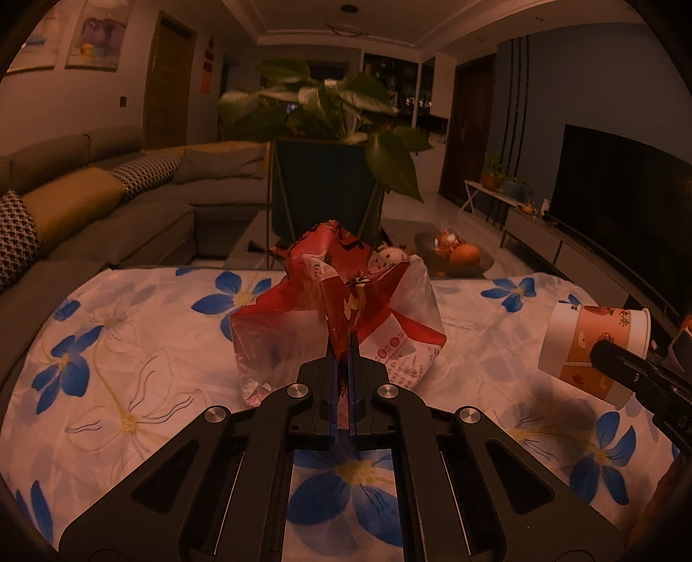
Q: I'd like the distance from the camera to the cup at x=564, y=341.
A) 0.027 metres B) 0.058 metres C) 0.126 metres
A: C
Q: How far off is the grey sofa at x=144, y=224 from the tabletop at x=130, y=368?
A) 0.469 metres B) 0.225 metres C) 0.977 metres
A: C
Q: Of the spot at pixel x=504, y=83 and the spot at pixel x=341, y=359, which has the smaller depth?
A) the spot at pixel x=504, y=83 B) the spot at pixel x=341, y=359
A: B
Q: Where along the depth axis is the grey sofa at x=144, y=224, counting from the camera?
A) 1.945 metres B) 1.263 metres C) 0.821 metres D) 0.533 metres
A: C
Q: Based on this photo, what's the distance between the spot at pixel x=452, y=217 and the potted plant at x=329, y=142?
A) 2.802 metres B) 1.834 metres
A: A
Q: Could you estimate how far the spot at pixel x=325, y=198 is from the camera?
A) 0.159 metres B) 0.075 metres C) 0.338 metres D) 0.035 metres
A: C
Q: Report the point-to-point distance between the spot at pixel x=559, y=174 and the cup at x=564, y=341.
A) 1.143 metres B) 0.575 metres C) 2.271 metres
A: C
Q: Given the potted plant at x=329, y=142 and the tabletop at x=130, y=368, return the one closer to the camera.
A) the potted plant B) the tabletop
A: B
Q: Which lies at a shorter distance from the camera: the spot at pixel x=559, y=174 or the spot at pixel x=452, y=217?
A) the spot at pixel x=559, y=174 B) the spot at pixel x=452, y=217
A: A
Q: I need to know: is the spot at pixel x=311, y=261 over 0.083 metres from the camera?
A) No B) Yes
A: B
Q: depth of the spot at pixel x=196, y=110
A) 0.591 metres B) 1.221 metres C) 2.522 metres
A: C
